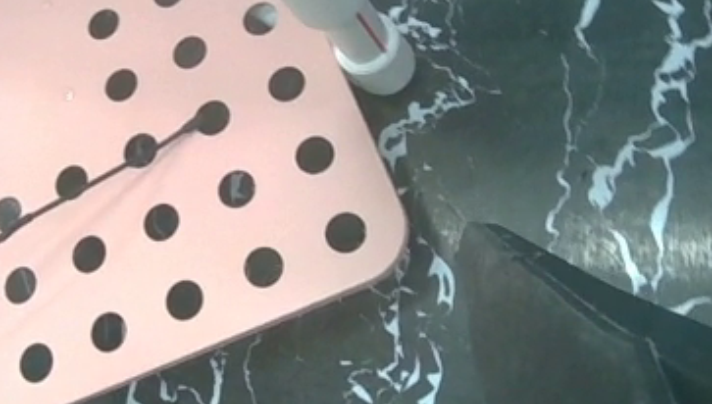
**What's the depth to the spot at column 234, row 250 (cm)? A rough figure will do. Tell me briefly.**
The estimated depth of the spot at column 234, row 250 from the camera is 42 centimetres.

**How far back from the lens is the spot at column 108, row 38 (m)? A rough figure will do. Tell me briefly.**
The range from the camera to the spot at column 108, row 38 is 0.47 metres.

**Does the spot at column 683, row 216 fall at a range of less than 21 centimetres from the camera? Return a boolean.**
false

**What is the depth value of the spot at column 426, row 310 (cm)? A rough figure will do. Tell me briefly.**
The spot at column 426, row 310 is at a depth of 44 centimetres.

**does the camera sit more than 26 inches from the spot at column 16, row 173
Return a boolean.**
false

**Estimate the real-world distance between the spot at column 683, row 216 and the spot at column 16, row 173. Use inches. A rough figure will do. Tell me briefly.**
The spot at column 683, row 216 and the spot at column 16, row 173 are 13 inches apart.

